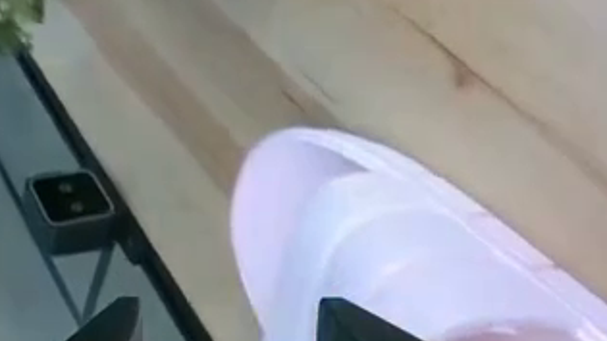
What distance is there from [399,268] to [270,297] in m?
0.062

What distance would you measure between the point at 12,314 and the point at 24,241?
1.478 feet

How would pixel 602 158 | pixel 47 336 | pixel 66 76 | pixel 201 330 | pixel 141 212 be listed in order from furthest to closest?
1. pixel 47 336
2. pixel 66 76
3. pixel 141 212
4. pixel 201 330
5. pixel 602 158

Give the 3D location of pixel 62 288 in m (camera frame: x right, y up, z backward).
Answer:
(-0.979, -0.477, -2.415)

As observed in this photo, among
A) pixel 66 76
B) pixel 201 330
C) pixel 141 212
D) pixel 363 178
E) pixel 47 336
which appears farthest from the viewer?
pixel 47 336

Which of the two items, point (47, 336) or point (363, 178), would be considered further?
point (47, 336)

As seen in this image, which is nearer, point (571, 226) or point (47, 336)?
point (571, 226)

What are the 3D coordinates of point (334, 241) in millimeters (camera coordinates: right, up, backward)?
(8, -21, -190)

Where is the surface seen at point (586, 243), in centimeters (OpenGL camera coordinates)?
(7.9, -2.1, -19.3)

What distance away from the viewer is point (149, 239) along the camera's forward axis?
1.180 ft

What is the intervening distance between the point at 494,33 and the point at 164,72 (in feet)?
0.605

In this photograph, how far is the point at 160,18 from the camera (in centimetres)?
33.6

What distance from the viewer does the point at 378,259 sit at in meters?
0.181

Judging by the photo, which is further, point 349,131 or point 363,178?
point 349,131

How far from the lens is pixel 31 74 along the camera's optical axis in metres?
0.469

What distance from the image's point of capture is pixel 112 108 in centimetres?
38.0

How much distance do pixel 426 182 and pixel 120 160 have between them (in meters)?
0.223

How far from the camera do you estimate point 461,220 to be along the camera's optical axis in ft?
0.654

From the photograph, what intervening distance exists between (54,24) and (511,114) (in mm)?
339

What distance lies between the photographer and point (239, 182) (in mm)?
249

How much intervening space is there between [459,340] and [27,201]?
27.9 centimetres

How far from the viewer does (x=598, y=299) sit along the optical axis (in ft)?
0.625

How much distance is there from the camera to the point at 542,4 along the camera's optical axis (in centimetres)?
19.8
